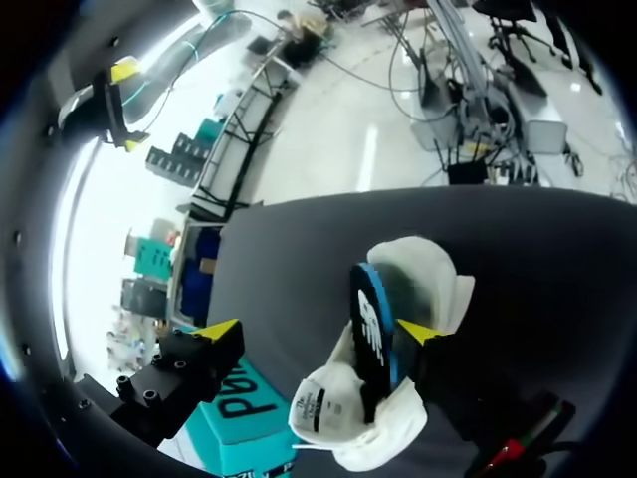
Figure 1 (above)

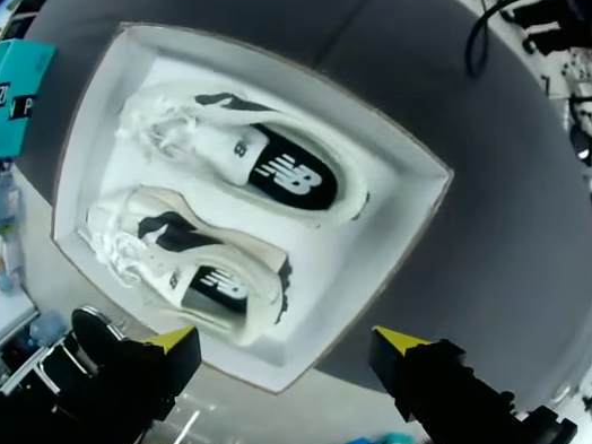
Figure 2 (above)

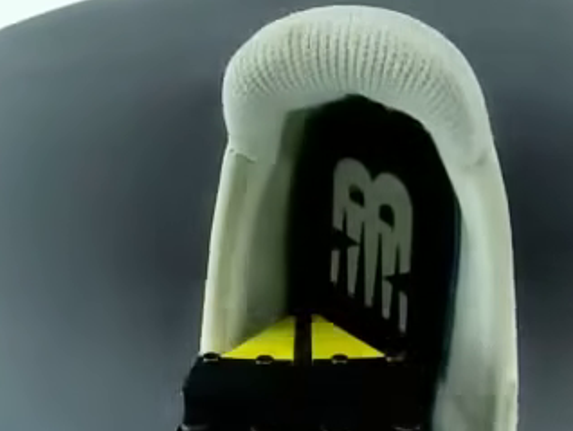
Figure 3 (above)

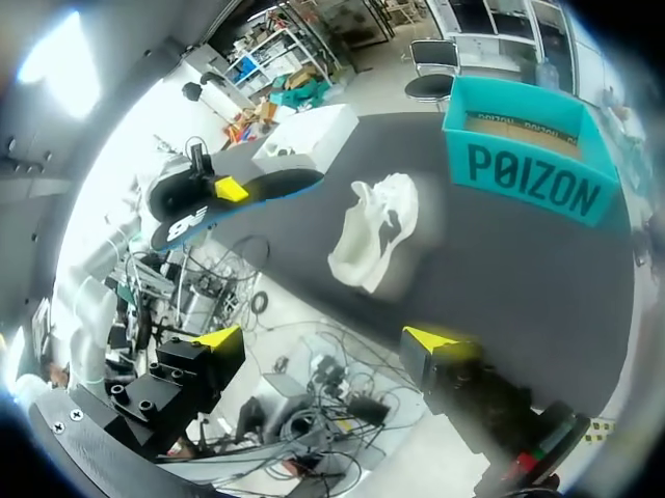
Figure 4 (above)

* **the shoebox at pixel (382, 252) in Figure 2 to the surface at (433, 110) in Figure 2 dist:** 0.20 metres.
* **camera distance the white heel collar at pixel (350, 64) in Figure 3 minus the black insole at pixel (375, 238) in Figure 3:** -0.04 metres.
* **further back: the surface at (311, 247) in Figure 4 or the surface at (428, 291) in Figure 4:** The surface at (311, 247) in Figure 4.
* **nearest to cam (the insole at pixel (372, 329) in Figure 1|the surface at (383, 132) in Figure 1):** The insole at pixel (372, 329) in Figure 1.
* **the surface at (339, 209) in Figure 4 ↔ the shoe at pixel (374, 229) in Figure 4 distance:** 0.22 metres.
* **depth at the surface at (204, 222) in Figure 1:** 2.19 metres.
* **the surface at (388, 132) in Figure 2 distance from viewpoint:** 0.18 metres.
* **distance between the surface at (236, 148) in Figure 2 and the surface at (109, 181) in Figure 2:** 0.25 metres.
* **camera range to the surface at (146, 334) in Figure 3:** 0.19 metres.
